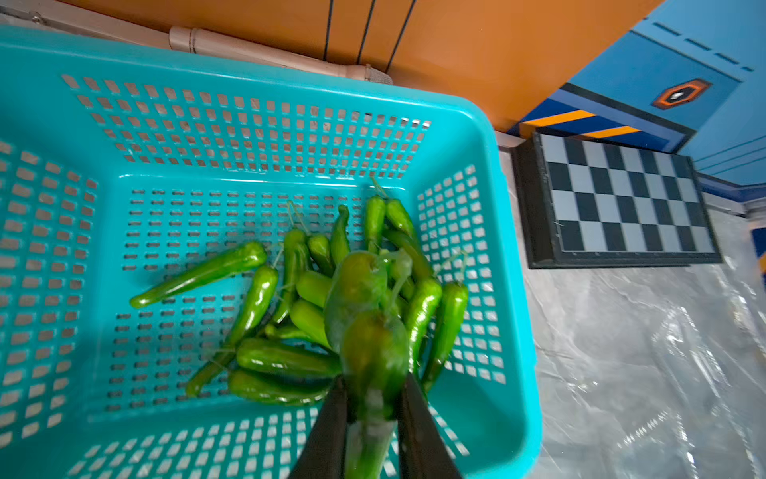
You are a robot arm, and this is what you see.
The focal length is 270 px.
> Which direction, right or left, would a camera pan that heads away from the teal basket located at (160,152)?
Right
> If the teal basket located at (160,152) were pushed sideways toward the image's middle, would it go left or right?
Right
